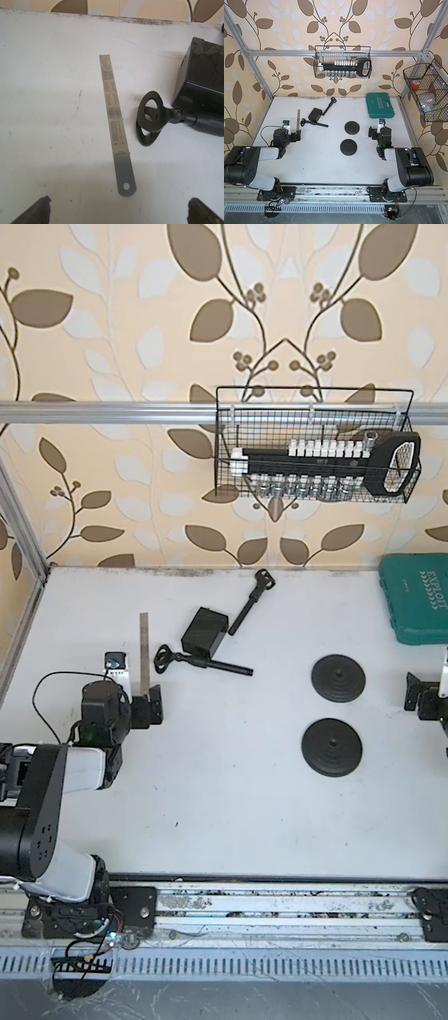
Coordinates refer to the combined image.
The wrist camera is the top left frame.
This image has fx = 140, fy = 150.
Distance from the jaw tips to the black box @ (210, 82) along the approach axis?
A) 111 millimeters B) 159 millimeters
A)
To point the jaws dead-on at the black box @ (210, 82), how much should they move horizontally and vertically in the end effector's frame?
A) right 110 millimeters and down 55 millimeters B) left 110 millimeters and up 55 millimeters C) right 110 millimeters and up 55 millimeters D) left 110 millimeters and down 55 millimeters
C)
